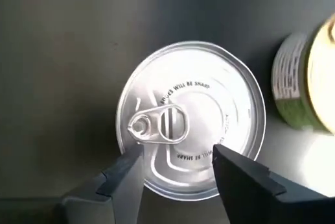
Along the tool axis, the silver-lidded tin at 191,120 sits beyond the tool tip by 9 millimetres.
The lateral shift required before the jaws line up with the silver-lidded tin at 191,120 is 5 millimetres to the right.
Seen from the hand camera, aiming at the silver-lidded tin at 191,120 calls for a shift up.
